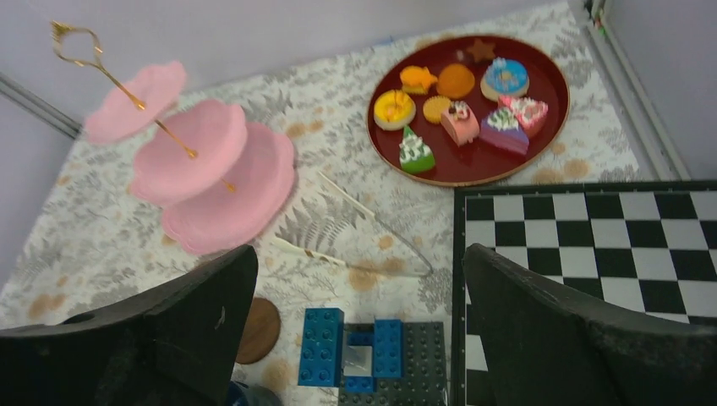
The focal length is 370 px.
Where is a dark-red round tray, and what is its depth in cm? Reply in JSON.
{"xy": [471, 164], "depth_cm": 53.2}
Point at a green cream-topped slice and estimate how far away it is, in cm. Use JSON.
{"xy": [417, 160], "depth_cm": 52.8}
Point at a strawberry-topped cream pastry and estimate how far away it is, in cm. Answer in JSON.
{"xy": [528, 109], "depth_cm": 50.6}
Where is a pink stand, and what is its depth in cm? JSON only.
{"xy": [215, 217], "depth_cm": 62.4}
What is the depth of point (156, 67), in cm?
51.4
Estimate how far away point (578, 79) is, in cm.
55.4
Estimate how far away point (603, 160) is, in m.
0.48
